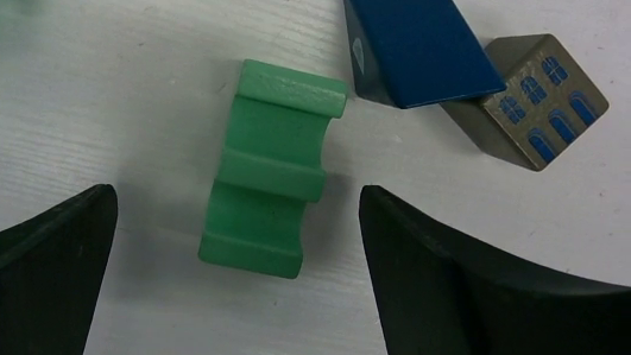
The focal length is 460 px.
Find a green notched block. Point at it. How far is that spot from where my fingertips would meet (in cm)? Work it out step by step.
Where the fingertips would meet: at (232, 218), depth ~ 14.8 cm
Green notched block: at (270, 173), depth ~ 13.0 cm
Forward = object depth - fingertip depth = 13.0 - 14.8 = -1.8 cm
Right of the fingertips ~ 1.2 cm
Down from the fingertips ~ -1.5 cm
Total distance = sqrt(forward**2 + right**2 + down**2) = sqrt((-1.8)**2 + 1.2**2 + (-1.5)**2) = 2.6 cm
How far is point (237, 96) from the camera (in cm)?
13.3
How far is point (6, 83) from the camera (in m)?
0.150
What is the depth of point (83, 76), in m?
0.151
